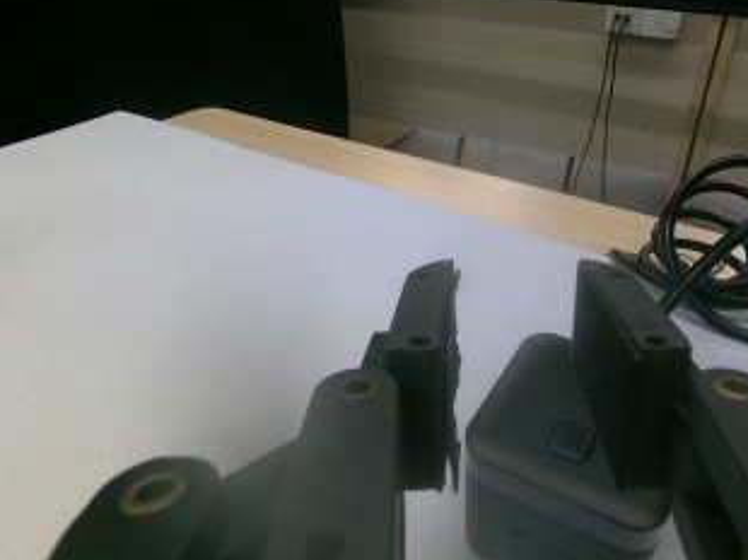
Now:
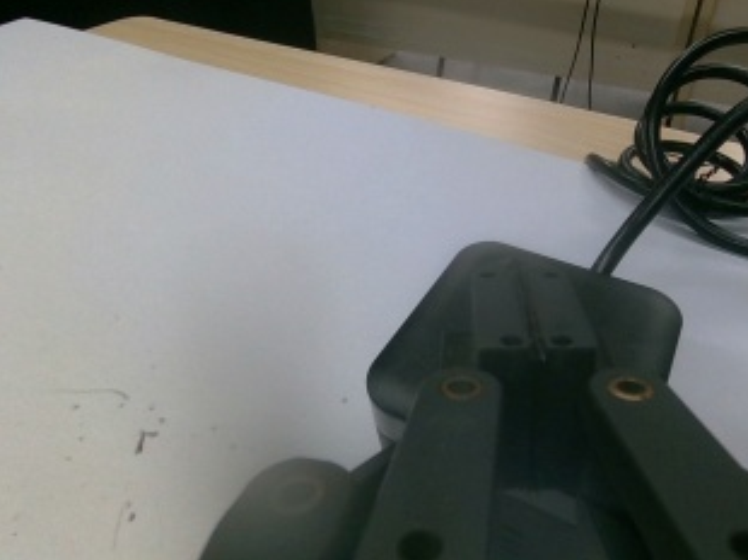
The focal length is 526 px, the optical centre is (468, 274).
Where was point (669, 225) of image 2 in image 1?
[681, 314]
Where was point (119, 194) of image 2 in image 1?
[215, 272]
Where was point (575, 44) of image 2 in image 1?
[590, 127]
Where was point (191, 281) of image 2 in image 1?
[283, 351]
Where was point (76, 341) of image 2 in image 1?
[193, 399]
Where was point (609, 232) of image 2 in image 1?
hidden
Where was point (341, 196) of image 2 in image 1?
[403, 280]
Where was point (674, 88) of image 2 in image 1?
[687, 197]
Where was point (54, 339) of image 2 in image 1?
[175, 396]
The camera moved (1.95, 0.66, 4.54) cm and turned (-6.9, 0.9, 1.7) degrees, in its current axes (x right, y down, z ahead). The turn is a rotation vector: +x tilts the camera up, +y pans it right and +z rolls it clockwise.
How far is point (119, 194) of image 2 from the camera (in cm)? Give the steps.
Same point in image 1: (215, 272)
Lens distortion: small
Corrected for the turn = (215, 272) rotated by (6.9, -0.9, -1.7) degrees = (202, 216)
Shift in x = 202 - 119 = 83 px
Pixels from centre = 202 - 468 = -266 px
Depth = (focal length * move right - pixels from centre * move ahead) / shift = (526 * 1.95 - (-266) * 4.54) / 83 = (1025.7 - (-1207.64)) / 83 = 2233.34 / 83 = 26.9 cm
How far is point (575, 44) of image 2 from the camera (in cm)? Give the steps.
Same point in image 1: (590, 127)
Lens distortion: small
Corrected for the turn = (590, 127) rotated by (6.9, -0.9, -1.7) degrees = (581, 53)
Shift in y = 53 - 44 = 9 px, too small to triangulate
Estimated depth ~ 131.5 cm
